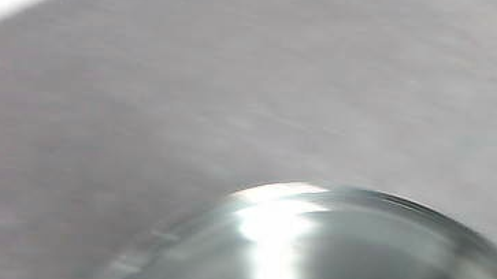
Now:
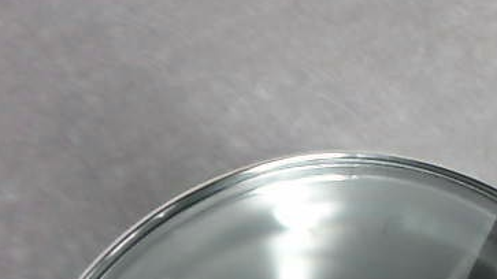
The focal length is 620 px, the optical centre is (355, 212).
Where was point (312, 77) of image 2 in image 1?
[285, 107]
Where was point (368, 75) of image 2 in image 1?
[337, 106]
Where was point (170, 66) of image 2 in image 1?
[152, 98]
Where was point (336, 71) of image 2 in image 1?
[307, 102]
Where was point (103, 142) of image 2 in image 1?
[89, 170]
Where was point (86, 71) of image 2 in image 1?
[72, 104]
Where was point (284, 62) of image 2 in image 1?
[258, 94]
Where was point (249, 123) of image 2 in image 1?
[227, 151]
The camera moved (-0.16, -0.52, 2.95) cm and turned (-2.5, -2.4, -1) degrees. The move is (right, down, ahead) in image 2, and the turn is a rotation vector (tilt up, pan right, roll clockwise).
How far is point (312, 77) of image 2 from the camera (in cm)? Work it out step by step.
Match in image 1: (285, 107)
Lens distortion: small
Without the rotation = (285, 107) rotated by (2.5, 2.4, 1) degrees = (313, 78)
Shift in x = 313 − 312 = 1 px, too small to triangulate
Depth by eye ≈ 39.8 cm
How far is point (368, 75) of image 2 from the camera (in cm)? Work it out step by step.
Match in image 1: (337, 106)
Lens distortion: small
Without the rotation = (337, 106) rotated by (2.5, 2.4, 1) degrees = (365, 78)
Shift in x = 365 − 368 = -3 px, too small to triangulate
Depth by eye ≈ 40.1 cm
